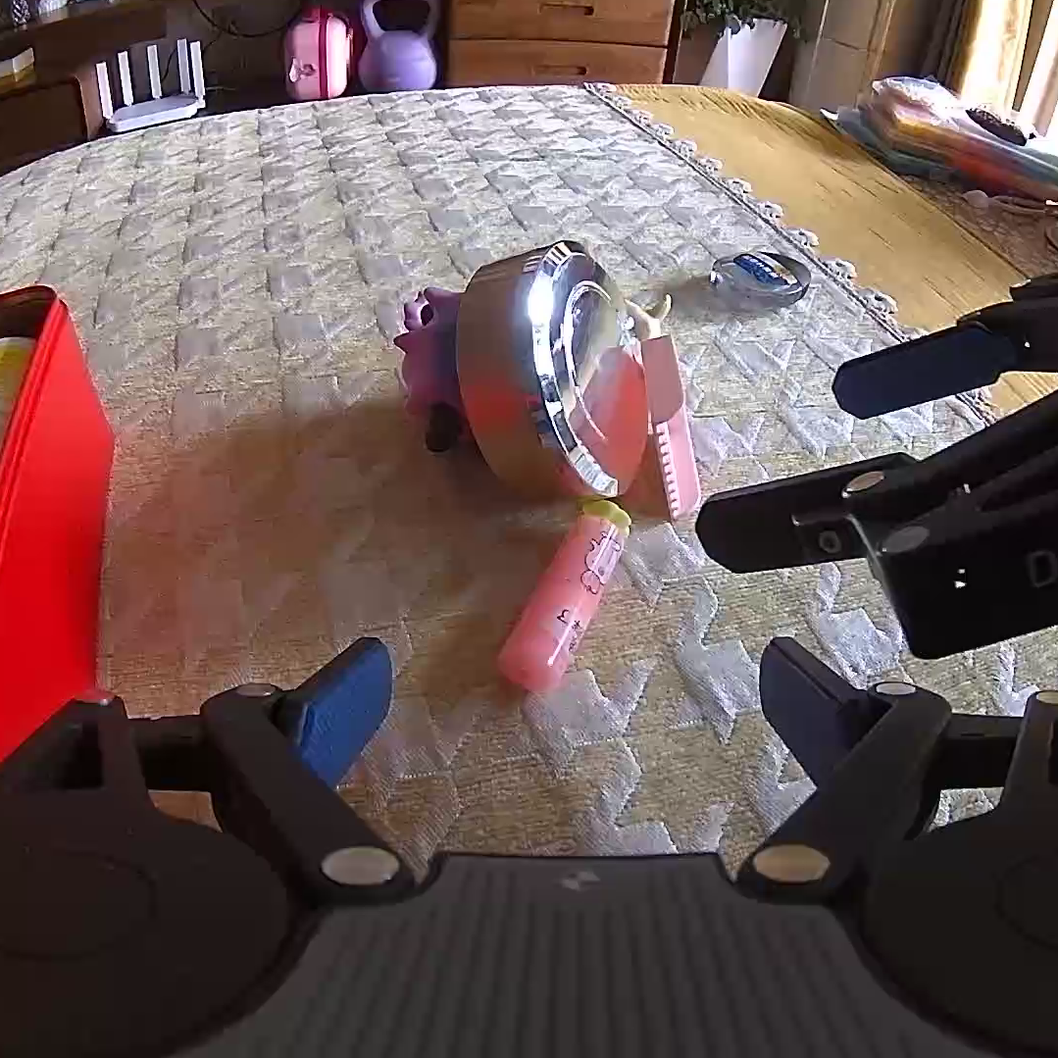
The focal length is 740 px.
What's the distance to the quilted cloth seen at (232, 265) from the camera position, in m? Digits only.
0.313

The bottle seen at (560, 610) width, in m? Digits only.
0.016

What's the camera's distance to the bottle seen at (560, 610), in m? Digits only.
0.182

